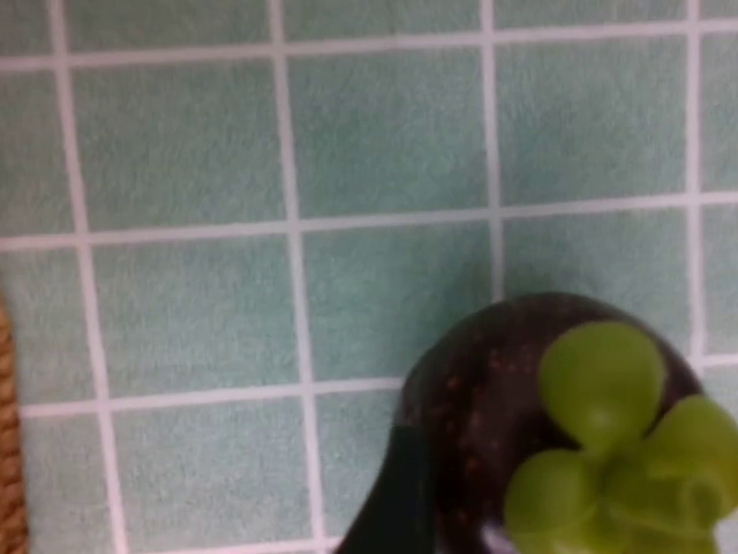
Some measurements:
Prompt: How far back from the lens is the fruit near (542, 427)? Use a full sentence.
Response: From the lens, the fruit near (542, 427) is about 123 mm away.

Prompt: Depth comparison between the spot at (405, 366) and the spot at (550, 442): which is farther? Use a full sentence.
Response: From the camera's viewpoint, the farther of the spot at (405, 366) and the spot at (550, 442) is the spot at (405, 366).

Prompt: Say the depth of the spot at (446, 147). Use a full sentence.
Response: Looking through the camera, the spot at (446, 147) is about 177 mm away.

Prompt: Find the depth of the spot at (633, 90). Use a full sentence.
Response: The z-distance from the camera to the spot at (633, 90) is 177 mm.

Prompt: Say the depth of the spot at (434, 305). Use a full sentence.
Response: The distance from the camera to the spot at (434, 305) is 182 mm.

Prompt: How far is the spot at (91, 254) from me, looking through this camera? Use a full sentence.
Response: The range from the camera to the spot at (91, 254) is 175 mm.

